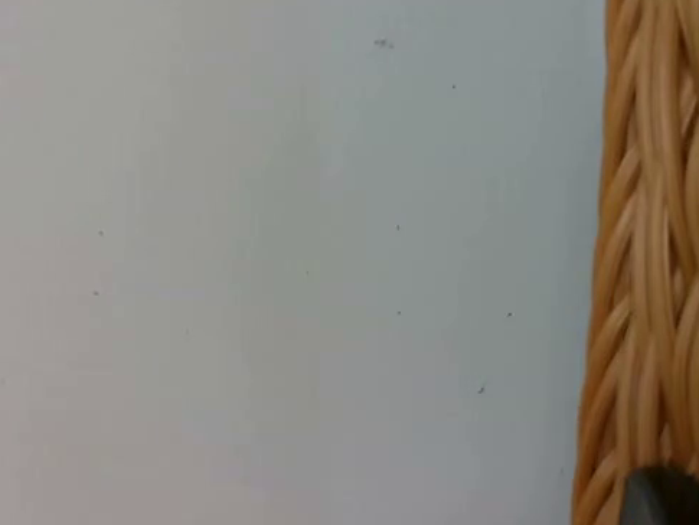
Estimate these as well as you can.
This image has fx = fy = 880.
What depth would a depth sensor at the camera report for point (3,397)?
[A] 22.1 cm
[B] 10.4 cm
A
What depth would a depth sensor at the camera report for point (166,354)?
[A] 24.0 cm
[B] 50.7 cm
A
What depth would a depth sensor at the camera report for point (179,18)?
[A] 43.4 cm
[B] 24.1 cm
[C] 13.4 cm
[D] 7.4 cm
B
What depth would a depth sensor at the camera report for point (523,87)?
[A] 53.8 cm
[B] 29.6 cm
B
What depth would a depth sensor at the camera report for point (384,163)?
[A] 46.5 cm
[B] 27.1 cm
B
